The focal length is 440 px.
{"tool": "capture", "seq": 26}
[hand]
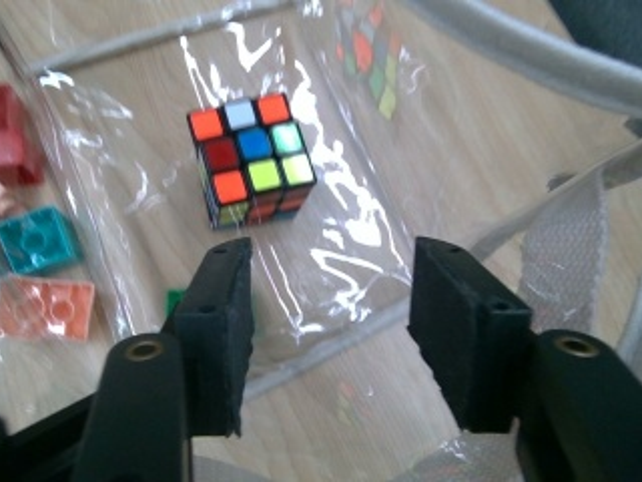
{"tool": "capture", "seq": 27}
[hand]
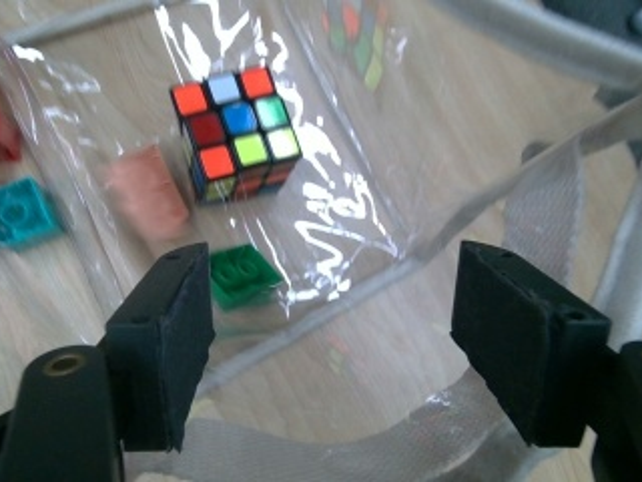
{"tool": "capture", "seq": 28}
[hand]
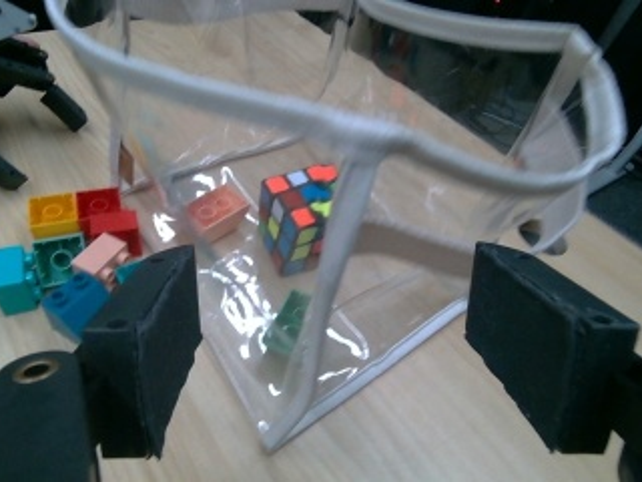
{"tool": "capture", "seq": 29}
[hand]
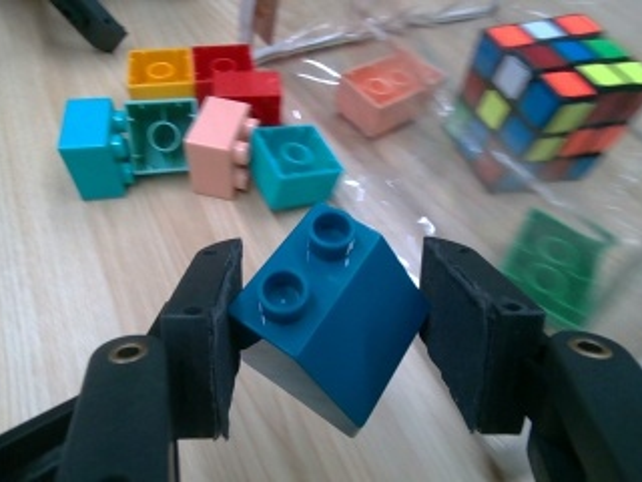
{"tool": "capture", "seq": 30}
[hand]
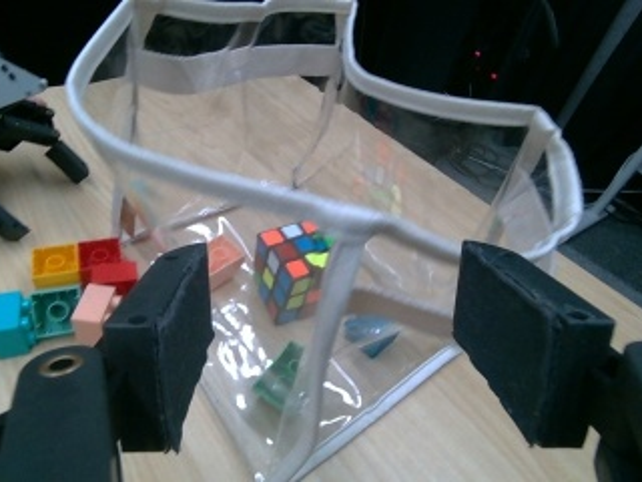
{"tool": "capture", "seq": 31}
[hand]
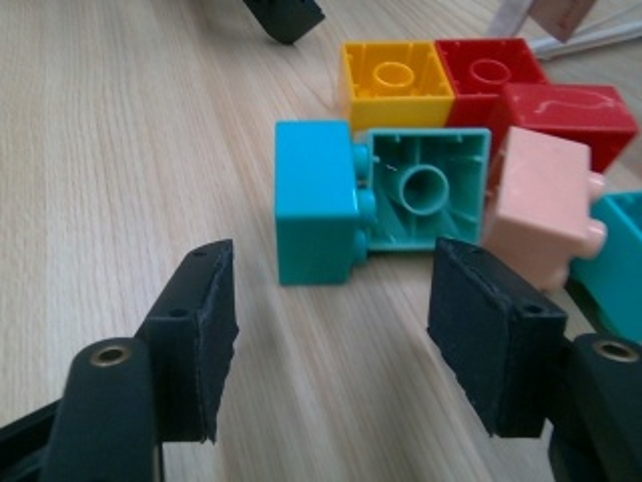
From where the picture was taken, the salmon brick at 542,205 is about 10.0 cm away.
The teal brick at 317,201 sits 10.0 cm from the camera.
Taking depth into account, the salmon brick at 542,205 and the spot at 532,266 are 1.5 cm apart.
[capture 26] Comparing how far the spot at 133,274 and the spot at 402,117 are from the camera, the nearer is the spot at 133,274.
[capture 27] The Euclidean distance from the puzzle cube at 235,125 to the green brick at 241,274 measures 8.3 cm.
